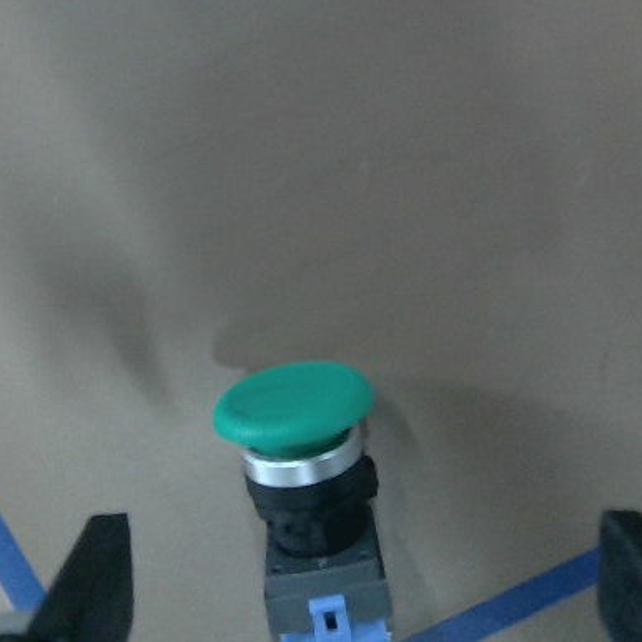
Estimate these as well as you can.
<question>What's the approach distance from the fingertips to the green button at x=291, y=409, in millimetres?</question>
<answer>15 millimetres</answer>
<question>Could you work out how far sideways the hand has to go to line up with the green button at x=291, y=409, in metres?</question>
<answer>left: 0.016 metres</answer>
